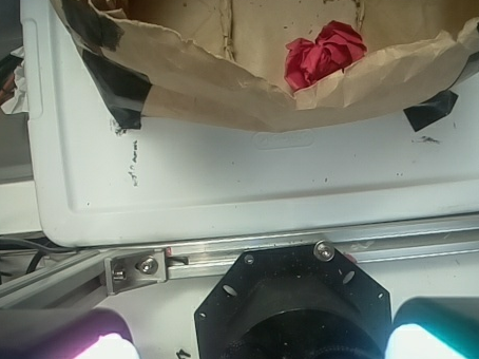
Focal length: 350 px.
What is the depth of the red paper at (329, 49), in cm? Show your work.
True span ≈ 5.9 cm
Opposite edges: (284, 73), (359, 34)
Span in the image = √((359 − 284)² + (73 − 34)²) = 85 px
Distance = focal length × true span / span in the image = 350 × 5.9 / 85 = 24.3 cm
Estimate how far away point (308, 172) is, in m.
0.281
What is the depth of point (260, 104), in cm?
15.9
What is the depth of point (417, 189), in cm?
27.7
